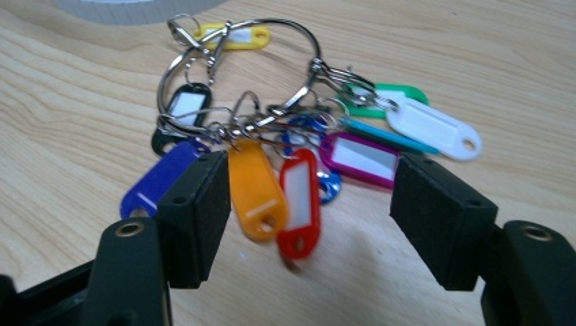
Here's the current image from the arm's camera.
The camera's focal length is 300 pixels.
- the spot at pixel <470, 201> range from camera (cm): 7
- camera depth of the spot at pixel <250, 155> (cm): 14
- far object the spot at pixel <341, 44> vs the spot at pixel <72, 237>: spot at pixel <341, 44>
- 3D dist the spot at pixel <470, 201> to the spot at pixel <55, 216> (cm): 16
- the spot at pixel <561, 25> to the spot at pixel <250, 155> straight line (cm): 22
